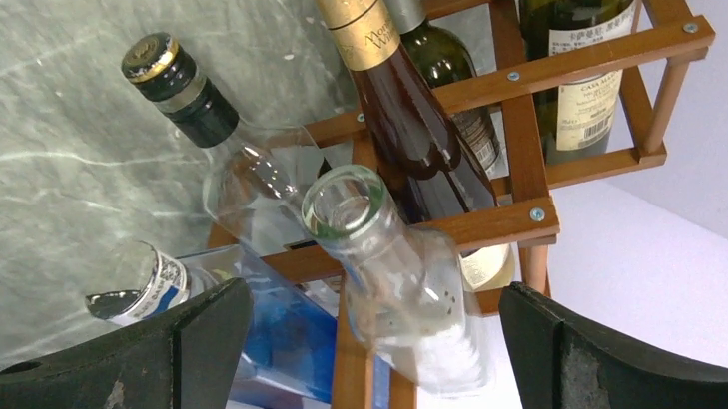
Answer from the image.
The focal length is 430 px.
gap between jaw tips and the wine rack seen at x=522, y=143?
16.0 centimeters.
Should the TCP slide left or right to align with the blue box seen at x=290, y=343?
Left.
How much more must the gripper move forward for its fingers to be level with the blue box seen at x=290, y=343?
2.3 centimeters.
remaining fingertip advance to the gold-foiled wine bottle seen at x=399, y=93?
11.7 centimeters.
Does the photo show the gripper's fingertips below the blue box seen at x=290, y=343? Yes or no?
No.
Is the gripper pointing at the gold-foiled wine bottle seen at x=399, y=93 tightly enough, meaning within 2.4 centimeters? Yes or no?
Yes.
